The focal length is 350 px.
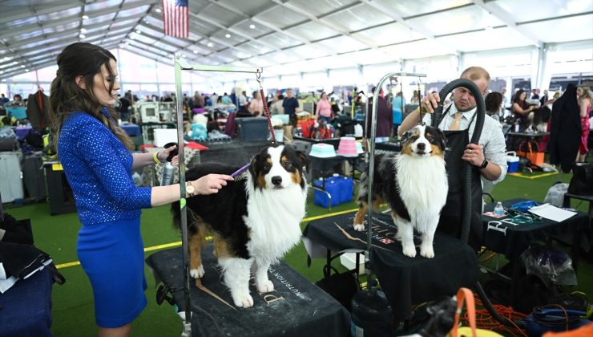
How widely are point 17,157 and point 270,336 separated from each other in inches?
260

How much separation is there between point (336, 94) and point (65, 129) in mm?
23445

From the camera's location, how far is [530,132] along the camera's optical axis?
341 inches

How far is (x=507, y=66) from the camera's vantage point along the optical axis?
1697cm

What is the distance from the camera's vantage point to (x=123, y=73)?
114 ft

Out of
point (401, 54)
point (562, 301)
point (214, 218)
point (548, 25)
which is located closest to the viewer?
point (214, 218)

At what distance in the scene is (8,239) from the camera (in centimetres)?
208

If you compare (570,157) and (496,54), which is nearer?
(570,157)

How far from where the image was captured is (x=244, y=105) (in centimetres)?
1522

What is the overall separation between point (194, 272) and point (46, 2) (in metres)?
16.2

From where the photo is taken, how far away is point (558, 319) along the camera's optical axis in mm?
2391

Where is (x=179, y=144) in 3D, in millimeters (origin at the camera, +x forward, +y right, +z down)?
(1368, -458, -95)

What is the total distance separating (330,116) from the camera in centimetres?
1131

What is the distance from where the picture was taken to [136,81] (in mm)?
35469

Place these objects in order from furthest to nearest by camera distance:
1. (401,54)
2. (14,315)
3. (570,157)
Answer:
1. (401,54)
2. (570,157)
3. (14,315)

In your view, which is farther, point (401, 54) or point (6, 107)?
point (401, 54)

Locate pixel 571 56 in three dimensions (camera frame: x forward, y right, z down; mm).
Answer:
(14320, 11248, -4568)

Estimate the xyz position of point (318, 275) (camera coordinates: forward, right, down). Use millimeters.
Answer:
(3676, 231, 1122)

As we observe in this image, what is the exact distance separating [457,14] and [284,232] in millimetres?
14727

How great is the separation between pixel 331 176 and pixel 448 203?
14.1 ft

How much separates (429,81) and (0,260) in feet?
71.3

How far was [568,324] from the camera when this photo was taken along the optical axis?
2385 millimetres
